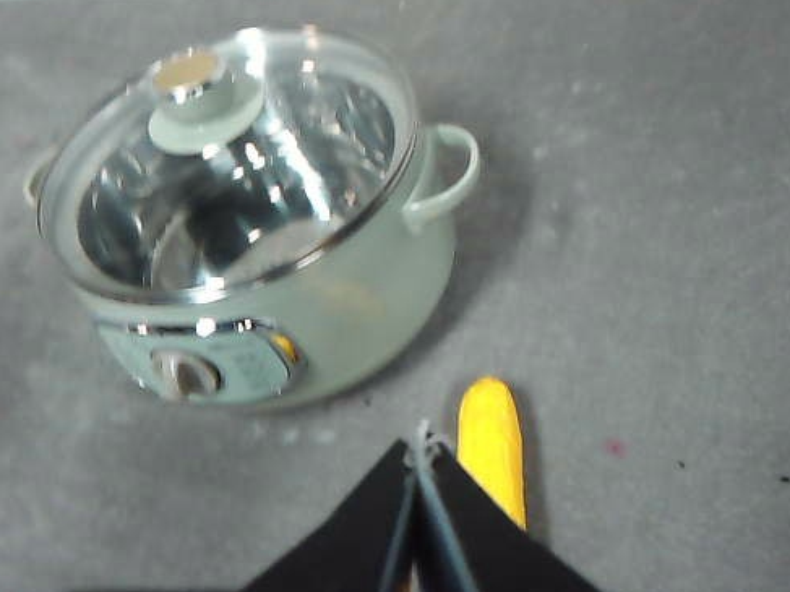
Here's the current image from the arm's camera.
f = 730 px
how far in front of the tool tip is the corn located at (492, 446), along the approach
250 millimetres
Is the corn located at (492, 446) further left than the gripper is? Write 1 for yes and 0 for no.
0
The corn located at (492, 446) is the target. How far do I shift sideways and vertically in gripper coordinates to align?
37 millimetres to the right, 145 millimetres down
